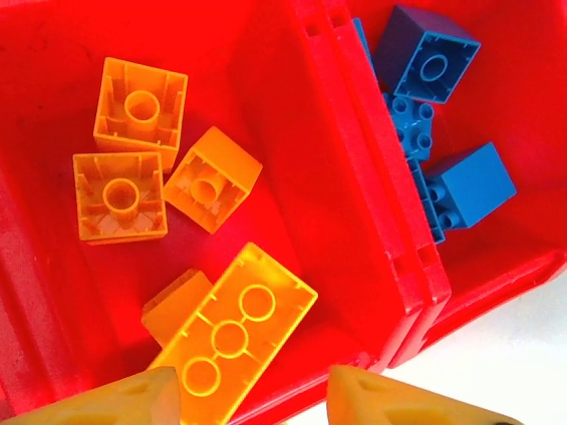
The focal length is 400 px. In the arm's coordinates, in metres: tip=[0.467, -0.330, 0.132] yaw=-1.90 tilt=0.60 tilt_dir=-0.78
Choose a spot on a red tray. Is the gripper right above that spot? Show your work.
Red tray: at (280, 72)
Where the gripper would land: (215, 352)
Error right in the picture ≈ 0.027 m
Error up in the picture ≈ 0.106 m
Picture right, in the arm's axes = (cos(yaw), sin(yaw)) = (cos(-1.90), sin(-1.90)) = (-0.323, -0.946)
Picture up, in the arm's axes = (-sin(yaw), cos(yaw)) = (0.946, -0.323)
Move = error right × picture right + error up × picture up = 0.027 × (-0.323, -0.946) + 0.106 × (0.946, -0.323) = (0.092, -0.060) m
Target = tip + move = (0.467, -0.330) + (0.092, -0.060) = (0.559, -0.390) m
Distance to move = √(0.092² + (-0.060)²) = 0.110 m
Lined up (within 0.02 m)? 0.110 ≥ 0.02, so no
